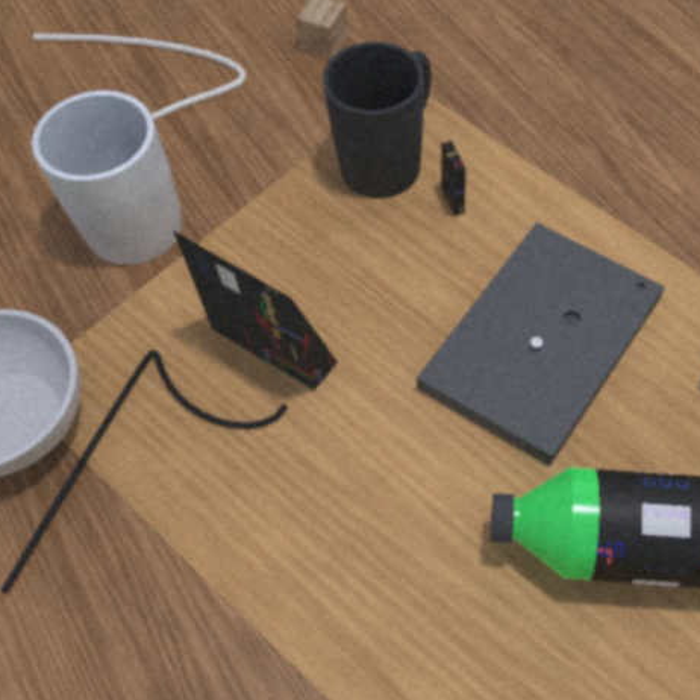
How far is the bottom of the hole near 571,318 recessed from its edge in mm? 5 mm
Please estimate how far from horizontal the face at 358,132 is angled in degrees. 89 deg
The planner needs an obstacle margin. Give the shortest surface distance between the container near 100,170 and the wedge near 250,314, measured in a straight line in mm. 75 mm
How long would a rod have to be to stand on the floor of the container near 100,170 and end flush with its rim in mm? 98 mm
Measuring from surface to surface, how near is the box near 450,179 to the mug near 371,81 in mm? 18 mm
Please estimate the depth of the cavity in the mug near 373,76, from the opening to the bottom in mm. 88 mm
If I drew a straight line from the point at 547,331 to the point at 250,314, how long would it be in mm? 207 mm
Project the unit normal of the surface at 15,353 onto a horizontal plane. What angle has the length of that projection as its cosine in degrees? 40 deg
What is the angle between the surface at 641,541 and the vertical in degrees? 55 deg
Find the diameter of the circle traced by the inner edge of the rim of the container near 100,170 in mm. 74 mm
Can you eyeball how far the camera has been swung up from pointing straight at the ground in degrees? 31 deg
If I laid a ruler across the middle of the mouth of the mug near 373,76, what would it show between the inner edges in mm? 66 mm
